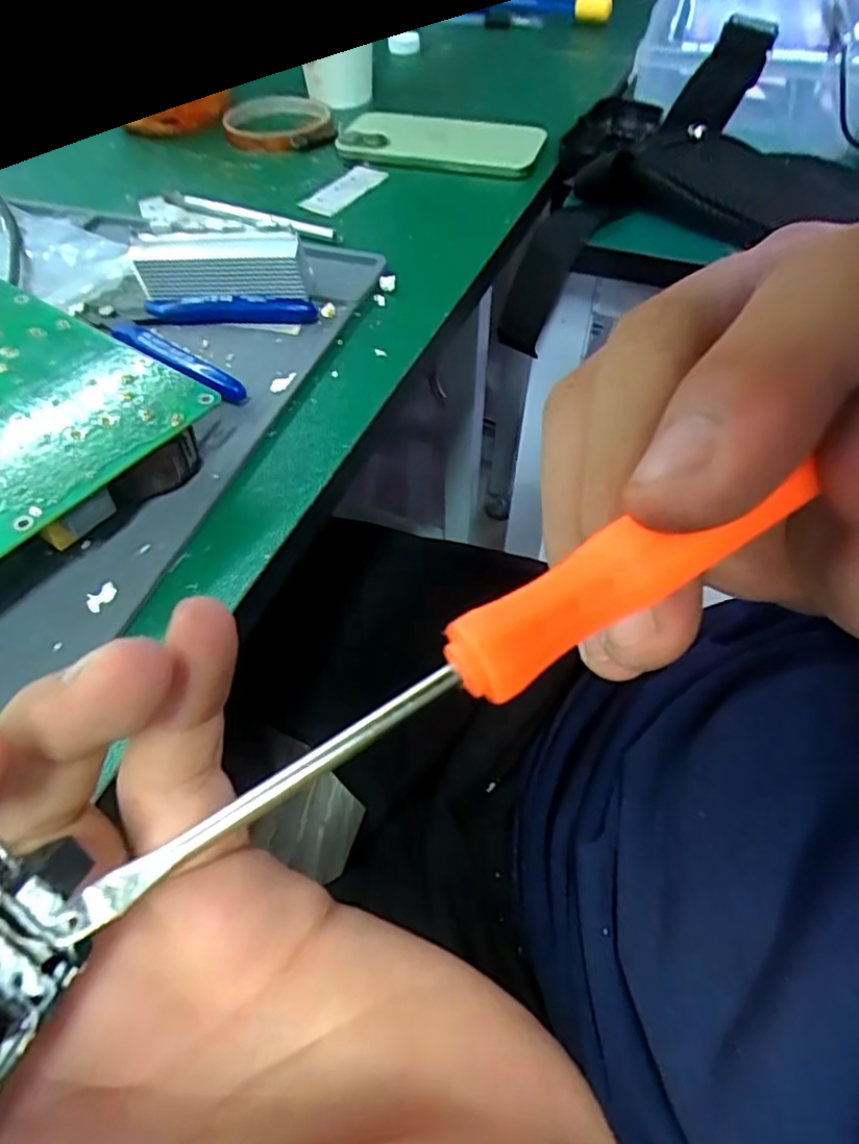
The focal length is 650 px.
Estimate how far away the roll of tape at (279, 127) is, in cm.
49.6
